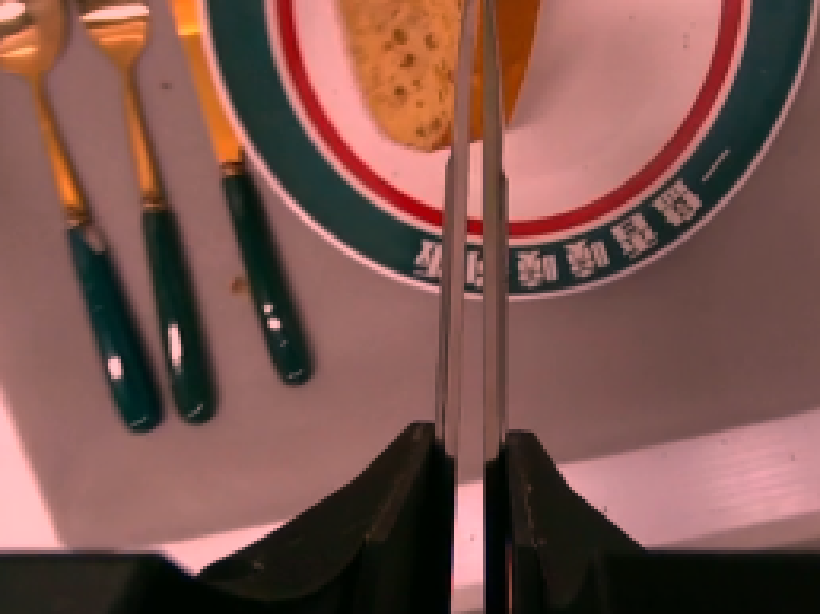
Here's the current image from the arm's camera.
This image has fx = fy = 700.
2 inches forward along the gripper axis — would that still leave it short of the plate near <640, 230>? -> Yes.
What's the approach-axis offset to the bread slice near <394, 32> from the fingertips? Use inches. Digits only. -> 5.0
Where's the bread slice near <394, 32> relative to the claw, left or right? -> left
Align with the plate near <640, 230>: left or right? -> right
